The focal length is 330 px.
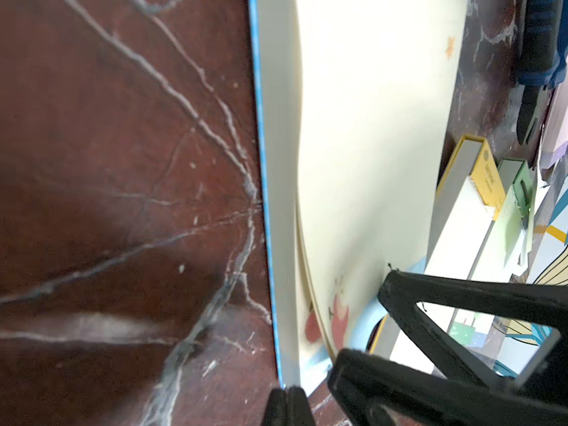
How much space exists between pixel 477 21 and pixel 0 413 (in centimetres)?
22.7

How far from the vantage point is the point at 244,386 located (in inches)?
4.70

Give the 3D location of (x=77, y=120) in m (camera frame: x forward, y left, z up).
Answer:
(0.062, 0.039, 0.016)

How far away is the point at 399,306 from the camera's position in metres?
0.142

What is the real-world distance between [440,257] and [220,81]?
16.4 cm

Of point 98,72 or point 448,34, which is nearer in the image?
point 98,72

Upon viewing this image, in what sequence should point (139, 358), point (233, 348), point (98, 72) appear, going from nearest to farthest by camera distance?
point (98, 72) < point (139, 358) < point (233, 348)

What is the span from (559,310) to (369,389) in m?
0.075

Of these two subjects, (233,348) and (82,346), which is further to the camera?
(233,348)

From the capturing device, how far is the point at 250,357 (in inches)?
4.63

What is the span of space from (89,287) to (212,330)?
1.57 inches

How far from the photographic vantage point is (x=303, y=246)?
0.093 metres

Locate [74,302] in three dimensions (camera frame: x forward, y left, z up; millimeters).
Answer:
(71, 45, -18)

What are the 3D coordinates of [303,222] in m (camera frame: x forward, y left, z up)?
(0.090, -0.005, -0.002)

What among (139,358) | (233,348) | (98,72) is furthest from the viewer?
(233,348)

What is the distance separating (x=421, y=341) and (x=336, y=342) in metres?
0.047

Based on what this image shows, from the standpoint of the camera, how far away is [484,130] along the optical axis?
22.2 cm

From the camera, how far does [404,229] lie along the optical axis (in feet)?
0.471

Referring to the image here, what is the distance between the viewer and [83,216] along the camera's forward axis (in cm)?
6.8

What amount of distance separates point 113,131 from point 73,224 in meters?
0.019

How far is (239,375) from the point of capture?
116mm

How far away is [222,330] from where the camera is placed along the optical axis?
10.4 cm
